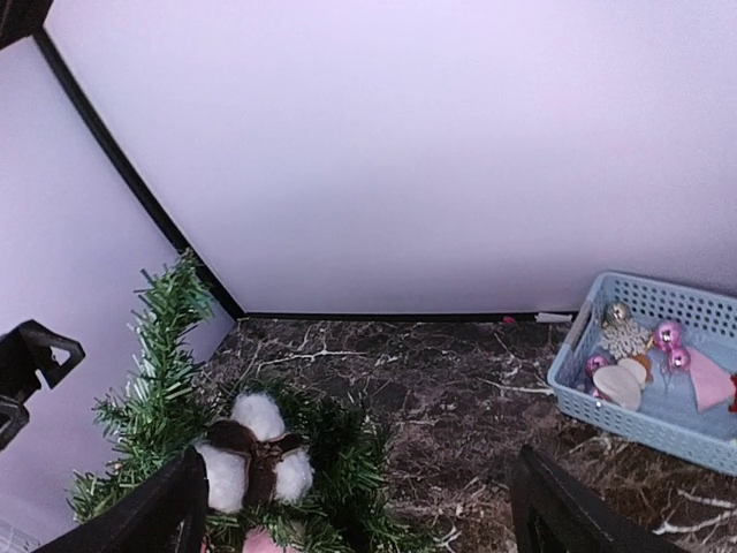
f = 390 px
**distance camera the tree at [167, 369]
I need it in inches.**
7.0

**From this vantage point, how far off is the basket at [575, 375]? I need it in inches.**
18.6

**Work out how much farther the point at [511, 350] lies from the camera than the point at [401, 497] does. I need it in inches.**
20.2

